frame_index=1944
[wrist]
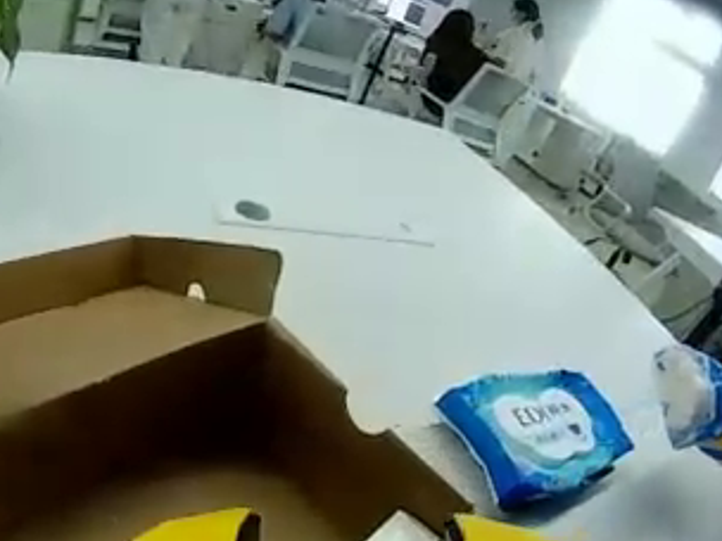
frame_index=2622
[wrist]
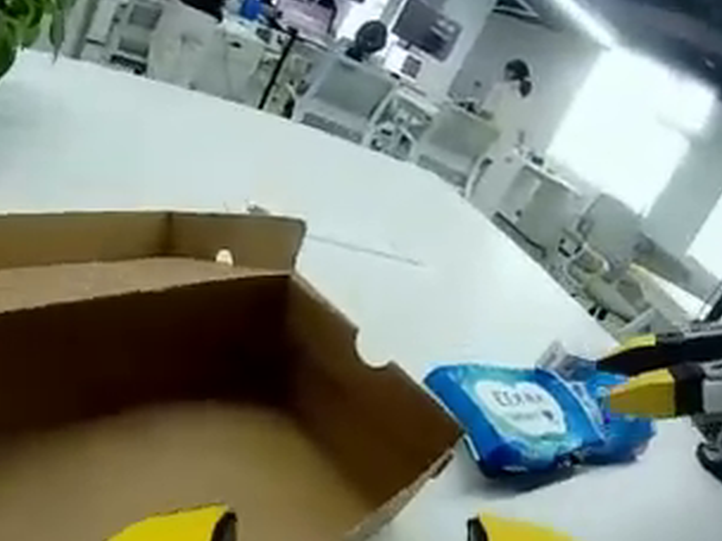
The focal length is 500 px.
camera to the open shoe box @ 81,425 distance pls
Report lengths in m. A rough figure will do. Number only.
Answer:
0.24
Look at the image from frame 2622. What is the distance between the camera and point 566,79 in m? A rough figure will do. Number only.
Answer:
4.88
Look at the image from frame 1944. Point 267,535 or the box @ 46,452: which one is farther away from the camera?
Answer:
point 267,535
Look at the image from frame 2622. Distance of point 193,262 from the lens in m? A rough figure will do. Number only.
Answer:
0.36
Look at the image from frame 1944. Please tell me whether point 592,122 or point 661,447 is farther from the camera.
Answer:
point 592,122
